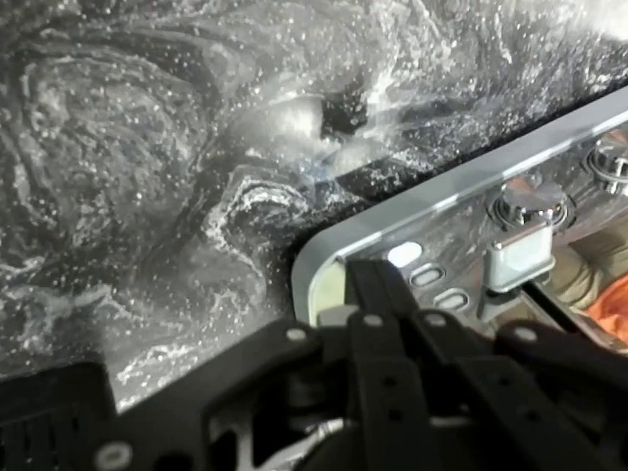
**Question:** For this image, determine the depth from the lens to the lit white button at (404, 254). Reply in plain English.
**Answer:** The camera sees the lit white button at (404, 254) at a depth of 25.6cm.

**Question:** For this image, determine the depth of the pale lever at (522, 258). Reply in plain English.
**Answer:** The camera sees the pale lever at (522, 258) at a depth of 22.9cm.

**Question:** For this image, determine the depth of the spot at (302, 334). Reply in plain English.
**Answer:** The camera sees the spot at (302, 334) at a depth of 12.0cm.

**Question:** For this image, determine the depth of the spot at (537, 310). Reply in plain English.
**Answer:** The camera sees the spot at (537, 310) at a depth of 22.9cm.

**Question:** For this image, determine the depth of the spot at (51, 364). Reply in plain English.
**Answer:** The camera sees the spot at (51, 364) at a depth of 25.1cm.

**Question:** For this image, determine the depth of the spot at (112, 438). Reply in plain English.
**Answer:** The camera sees the spot at (112, 438) at a depth of 8.6cm.

